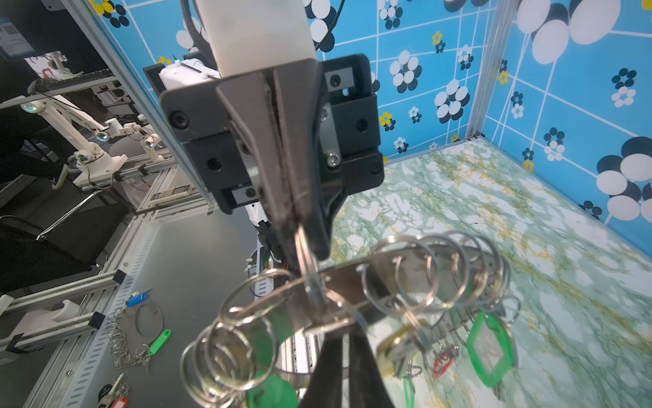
(1) Can you see whether the spot at [195, 205] or the spot at [124, 379] is farther from the camera?
[a] the spot at [124, 379]
[b] the spot at [195, 205]
Solution: b
(2) Can you see whether the spot at [577, 269] or the spot at [391, 190] is farther from the camera?
[a] the spot at [391, 190]
[b] the spot at [577, 269]
Solution: a
(3) Can you see whether the spot at [560, 354] or the spot at [517, 205] is farther from the camera?
[a] the spot at [560, 354]
[b] the spot at [517, 205]
Solution: b
